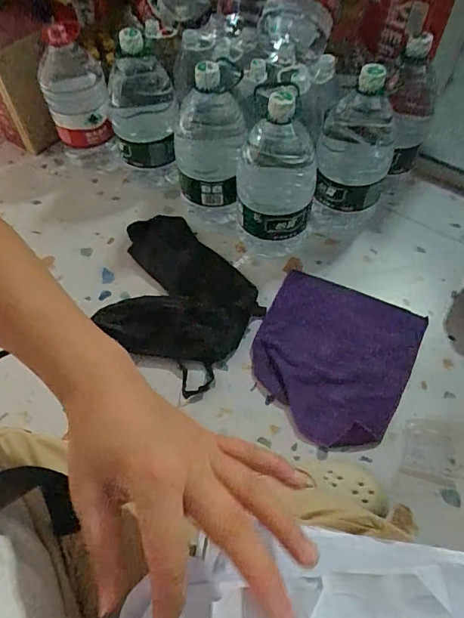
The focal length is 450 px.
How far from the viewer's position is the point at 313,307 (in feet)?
3.17

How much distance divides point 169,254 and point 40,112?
0.47 meters

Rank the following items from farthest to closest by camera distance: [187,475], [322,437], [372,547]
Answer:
[322,437] > [372,547] > [187,475]

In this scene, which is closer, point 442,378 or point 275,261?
point 442,378

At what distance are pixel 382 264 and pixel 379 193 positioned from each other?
0.16 meters

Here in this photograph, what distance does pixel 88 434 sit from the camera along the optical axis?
25.6 cm

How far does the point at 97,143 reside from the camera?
3.731ft

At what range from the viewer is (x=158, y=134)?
1.04m

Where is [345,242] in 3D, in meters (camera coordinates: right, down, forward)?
(0.262, -0.154, 1.044)

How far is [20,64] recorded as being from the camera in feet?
3.40

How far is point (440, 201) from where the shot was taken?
42.40 inches

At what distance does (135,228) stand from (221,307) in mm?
302

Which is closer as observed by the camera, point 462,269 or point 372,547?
point 372,547

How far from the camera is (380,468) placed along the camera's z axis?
783mm

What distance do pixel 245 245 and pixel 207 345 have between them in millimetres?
265

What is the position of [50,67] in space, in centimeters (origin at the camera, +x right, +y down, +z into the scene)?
(-41.8, -55.6, 104.2)

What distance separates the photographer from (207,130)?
966 mm

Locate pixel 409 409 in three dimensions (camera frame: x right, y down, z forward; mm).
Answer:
(330, 187, 840)

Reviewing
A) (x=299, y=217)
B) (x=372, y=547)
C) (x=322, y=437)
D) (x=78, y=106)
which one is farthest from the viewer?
(x=78, y=106)

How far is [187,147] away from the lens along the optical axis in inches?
39.55

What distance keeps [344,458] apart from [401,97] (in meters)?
0.75

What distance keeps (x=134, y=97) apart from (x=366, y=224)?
62.9cm

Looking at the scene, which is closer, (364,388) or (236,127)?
(364,388)
